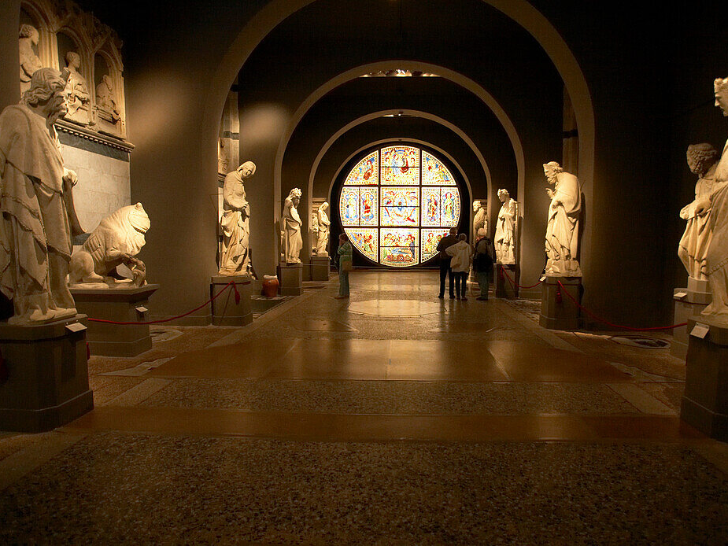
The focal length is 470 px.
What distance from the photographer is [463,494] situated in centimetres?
262

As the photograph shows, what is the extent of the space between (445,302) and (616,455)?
7587mm

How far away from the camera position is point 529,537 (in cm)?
223

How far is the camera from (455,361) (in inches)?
217

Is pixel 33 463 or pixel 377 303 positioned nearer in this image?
pixel 33 463

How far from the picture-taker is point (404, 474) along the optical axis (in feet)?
9.38

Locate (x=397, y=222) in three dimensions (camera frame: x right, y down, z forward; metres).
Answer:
(1.52, -2.25, 20.74)

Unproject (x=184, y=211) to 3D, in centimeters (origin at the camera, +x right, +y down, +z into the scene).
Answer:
(-285, -99, 766)

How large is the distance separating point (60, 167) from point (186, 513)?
114 inches

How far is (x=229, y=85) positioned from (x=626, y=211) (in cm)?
682

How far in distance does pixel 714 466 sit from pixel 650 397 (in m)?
1.36

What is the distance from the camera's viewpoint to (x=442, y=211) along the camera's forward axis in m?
20.6

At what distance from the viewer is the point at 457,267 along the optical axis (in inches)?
429

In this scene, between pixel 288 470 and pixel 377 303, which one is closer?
pixel 288 470

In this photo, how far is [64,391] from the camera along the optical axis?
148 inches

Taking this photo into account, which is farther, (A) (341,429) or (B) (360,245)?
(B) (360,245)

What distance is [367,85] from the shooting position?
13.9 meters

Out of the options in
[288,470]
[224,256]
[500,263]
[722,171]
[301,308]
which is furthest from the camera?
[500,263]

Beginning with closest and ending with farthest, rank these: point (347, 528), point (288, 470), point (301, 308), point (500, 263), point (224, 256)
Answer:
point (347, 528) → point (288, 470) → point (224, 256) → point (301, 308) → point (500, 263)

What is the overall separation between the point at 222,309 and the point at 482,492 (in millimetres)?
6046

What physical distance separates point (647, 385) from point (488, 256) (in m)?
6.58

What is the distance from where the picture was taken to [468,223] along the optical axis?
802 inches

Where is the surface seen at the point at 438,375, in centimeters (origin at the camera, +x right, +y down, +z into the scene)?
(80, 109, 494)
